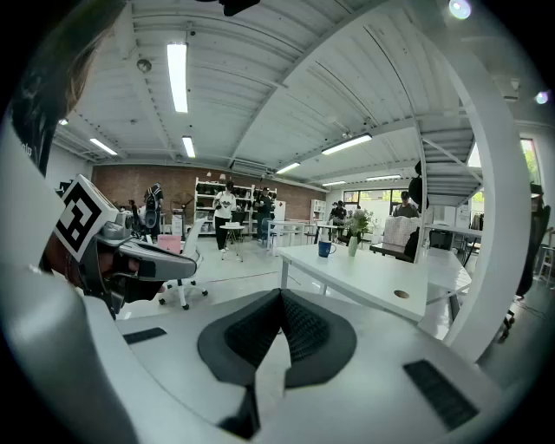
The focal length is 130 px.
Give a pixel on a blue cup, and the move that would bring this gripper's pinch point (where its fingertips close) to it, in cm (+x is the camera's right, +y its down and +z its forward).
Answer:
[324,249], offset (30.3, 10.2, 69.0)

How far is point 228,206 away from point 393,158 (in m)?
5.227

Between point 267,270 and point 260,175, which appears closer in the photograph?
point 267,270

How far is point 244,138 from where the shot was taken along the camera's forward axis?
298.8cm

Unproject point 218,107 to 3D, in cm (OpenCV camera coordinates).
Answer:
(-121.9, -242.3, 205.0)

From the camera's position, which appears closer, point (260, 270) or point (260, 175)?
point (260, 270)

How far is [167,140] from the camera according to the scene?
2.933m

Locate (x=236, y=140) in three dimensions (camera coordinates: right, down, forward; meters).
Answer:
(-1.263, -2.556, 3.504)

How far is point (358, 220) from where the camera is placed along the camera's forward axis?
832 millimetres

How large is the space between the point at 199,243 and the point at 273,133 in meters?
3.884

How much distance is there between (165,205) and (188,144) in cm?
301.3

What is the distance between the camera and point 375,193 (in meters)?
4.733

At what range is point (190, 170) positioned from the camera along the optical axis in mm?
4676

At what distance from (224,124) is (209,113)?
0.514m

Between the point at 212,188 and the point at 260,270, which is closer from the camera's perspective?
the point at 260,270

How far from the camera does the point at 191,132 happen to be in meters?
2.800

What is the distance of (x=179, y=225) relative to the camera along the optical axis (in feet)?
13.500

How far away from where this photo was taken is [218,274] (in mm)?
2096
